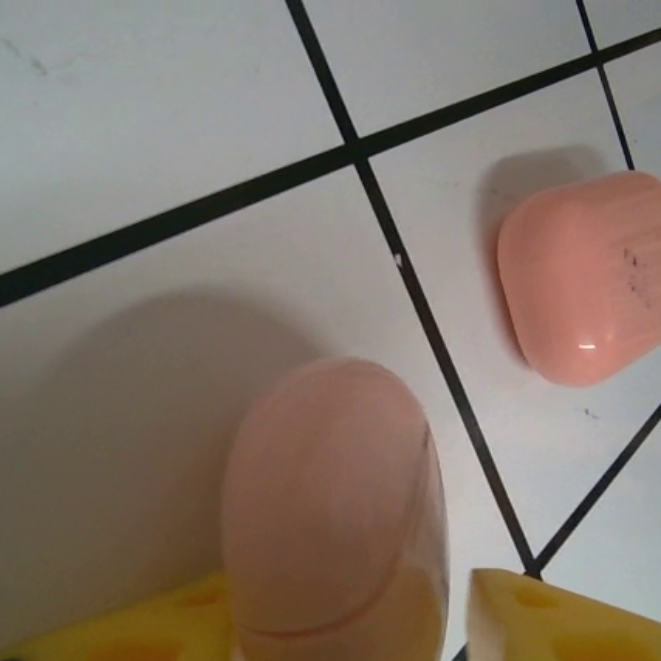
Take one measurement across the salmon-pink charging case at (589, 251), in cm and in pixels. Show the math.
Physical span ≈ 4.2 cm
Endpoints: (574, 185), (618, 370)
Apparent span = sqrt((618 - 574)^2 + (370 - 185)^2) = 190 px
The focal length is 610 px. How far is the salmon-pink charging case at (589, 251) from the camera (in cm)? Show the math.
Depth = focal length * physical span / apparent span = 610 * 4.2 / 190 = 13.5 cm
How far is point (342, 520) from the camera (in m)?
0.07
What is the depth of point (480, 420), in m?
0.13
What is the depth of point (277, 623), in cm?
6.9
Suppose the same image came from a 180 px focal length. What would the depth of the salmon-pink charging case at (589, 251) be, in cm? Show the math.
Depth = focal length * physical span / apparent span = 180 * 4.2 / 190 = 4.0 cm
